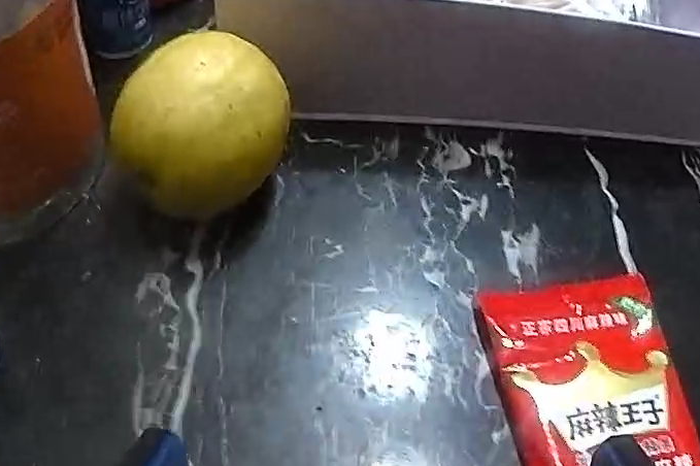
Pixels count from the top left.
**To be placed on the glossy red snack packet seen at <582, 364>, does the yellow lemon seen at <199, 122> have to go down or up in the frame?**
Down.

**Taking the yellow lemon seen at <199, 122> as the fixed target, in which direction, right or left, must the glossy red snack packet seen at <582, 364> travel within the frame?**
Left.

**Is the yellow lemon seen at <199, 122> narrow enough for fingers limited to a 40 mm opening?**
Nope.

